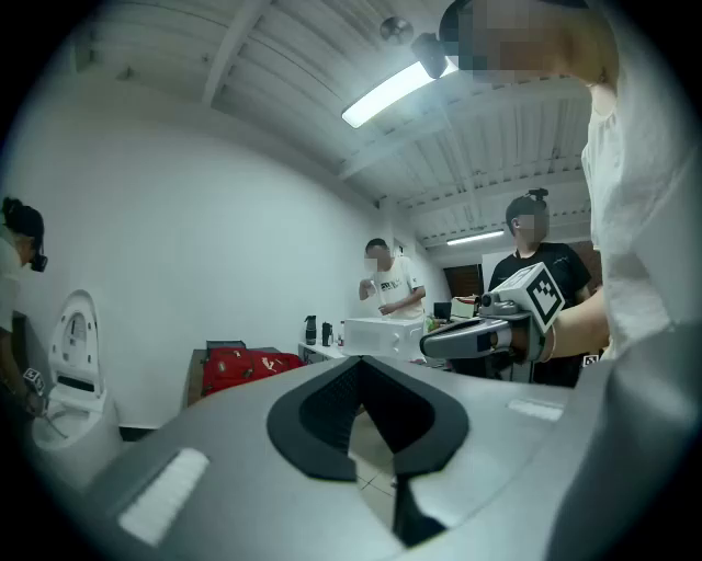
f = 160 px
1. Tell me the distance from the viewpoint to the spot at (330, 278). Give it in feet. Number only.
5.6
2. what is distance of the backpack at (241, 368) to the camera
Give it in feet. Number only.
1.6
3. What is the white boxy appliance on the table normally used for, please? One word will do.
Heating
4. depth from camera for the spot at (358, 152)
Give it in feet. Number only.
5.5
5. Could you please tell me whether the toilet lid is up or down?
It is up.
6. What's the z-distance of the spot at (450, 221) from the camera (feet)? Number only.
10.2
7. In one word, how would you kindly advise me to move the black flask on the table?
Upright
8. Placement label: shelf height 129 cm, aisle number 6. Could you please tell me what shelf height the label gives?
The label gives a shelf height of 129 cm.
